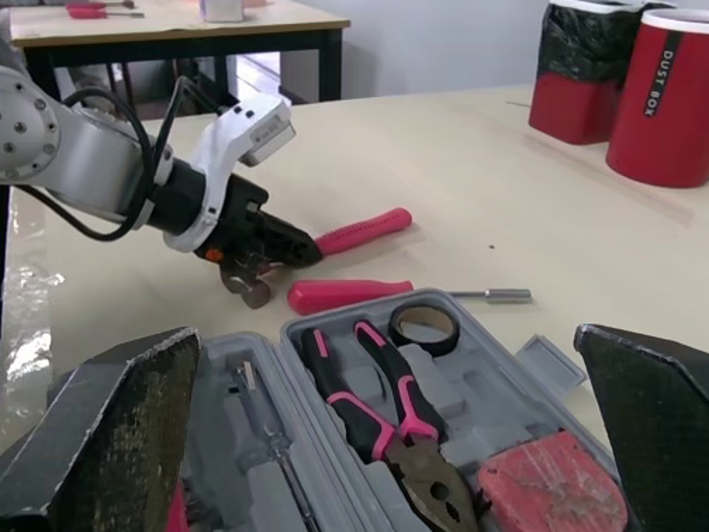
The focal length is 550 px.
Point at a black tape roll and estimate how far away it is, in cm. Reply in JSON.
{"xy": [435, 317], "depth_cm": 35.1}
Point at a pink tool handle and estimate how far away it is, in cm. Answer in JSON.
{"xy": [356, 234], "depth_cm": 44.0}
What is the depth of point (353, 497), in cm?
24.4
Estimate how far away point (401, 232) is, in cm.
46.9
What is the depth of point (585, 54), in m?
0.599
